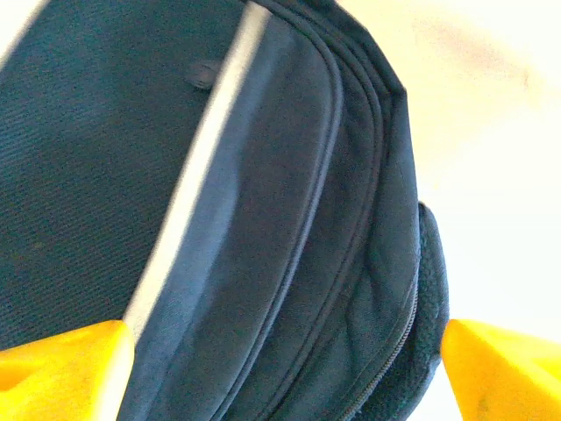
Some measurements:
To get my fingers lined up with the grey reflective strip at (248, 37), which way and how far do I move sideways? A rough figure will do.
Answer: Left by 2 centimetres.
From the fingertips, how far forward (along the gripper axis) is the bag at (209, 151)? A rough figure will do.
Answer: 8 centimetres.
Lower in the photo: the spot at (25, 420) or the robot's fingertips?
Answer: The spot at (25, 420).
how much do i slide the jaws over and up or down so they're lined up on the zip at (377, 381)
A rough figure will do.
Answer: Right by 5 centimetres / down by 8 centimetres.
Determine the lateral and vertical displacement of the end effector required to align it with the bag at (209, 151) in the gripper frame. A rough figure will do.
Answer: Left by 3 centimetres / up by 3 centimetres.
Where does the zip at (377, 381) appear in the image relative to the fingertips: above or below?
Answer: Below.
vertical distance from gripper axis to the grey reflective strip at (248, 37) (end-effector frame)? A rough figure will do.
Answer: Up by 8 centimetres.
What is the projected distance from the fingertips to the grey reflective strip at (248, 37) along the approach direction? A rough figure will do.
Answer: 12 centimetres.
